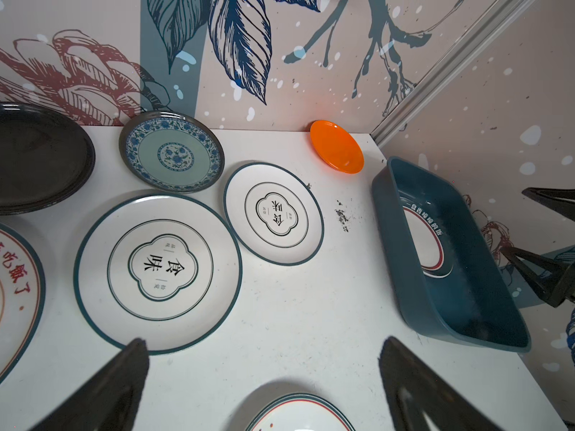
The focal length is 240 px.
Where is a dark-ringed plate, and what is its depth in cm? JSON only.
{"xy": [7, 157], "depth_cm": 27.7}
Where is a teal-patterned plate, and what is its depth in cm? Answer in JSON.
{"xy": [172, 151], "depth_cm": 38.2}
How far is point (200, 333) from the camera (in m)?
0.272
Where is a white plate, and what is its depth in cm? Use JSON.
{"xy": [157, 262], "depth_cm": 29.6}
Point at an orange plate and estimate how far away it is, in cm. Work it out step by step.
Position in the image: (337, 148)
Endpoints: (313, 123), (360, 170)
Size in the image = sqrt((360 - 313)^2 + (170 - 123)^2) = 66 px
Real size ≈ 15.1 cm
Distance = focal length * real size / size in the image = 240 * 15.1 / 66 = 54.9 cm
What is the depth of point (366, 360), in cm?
34.9
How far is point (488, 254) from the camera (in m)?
0.500
